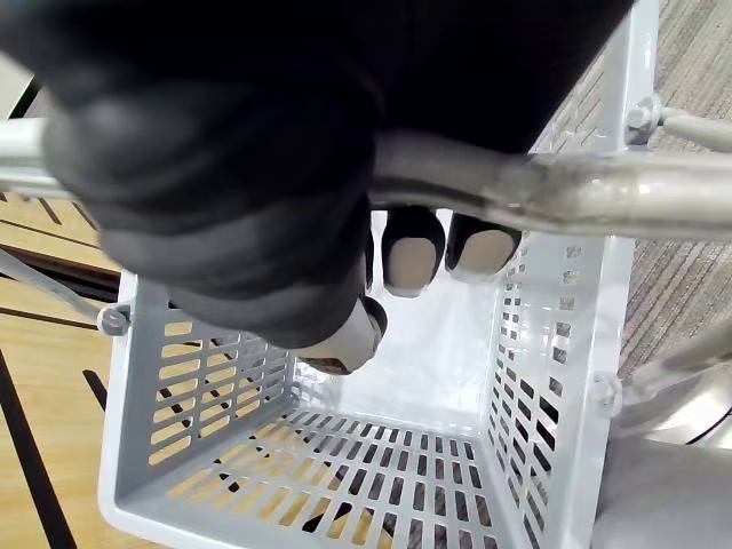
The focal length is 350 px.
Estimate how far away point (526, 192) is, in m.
0.06
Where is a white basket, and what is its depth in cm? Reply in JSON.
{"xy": [463, 440], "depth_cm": 32.8}
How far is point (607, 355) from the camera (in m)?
0.14
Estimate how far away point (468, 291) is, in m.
0.36
